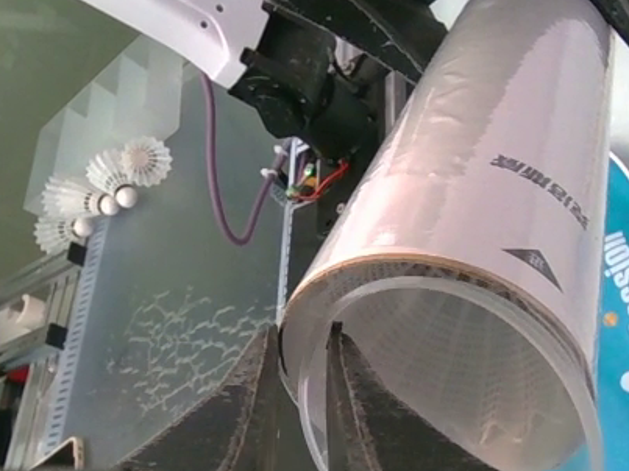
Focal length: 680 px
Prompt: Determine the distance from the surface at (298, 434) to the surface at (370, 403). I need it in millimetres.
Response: 444

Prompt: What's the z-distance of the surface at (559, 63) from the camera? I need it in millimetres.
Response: 206

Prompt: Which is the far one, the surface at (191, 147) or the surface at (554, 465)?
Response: surface at (191, 147)

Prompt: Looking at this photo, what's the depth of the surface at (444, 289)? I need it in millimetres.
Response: 131

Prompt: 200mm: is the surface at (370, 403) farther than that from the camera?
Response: no

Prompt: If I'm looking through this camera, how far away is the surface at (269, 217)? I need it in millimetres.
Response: 678

